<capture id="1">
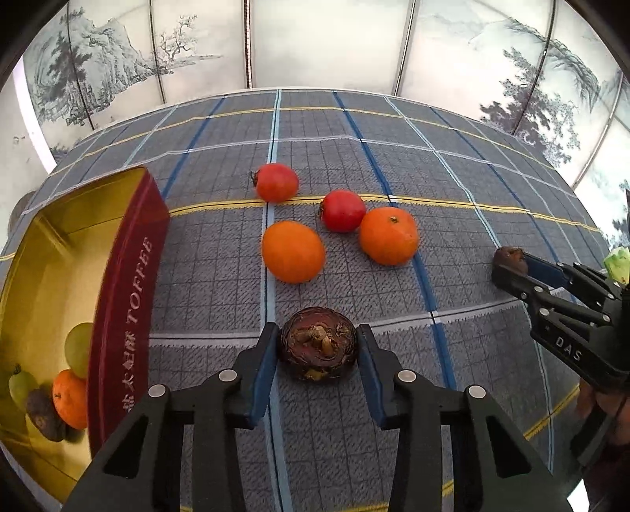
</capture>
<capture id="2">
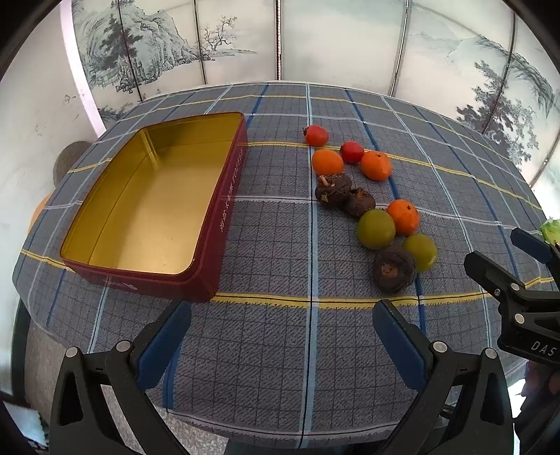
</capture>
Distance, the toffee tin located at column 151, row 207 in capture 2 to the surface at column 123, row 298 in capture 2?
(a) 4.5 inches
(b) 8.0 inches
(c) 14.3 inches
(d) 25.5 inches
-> a
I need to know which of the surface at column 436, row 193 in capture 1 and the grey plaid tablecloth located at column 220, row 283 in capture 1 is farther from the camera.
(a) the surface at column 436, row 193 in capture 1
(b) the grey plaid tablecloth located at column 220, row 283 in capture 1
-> a
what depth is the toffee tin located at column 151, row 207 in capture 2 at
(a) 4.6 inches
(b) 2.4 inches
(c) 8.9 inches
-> c
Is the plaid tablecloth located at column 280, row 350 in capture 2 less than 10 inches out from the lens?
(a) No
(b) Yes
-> b
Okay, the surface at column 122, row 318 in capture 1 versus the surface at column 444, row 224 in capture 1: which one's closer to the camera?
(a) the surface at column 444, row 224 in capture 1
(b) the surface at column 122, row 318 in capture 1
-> b
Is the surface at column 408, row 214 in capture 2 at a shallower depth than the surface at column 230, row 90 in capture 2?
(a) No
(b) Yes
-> b
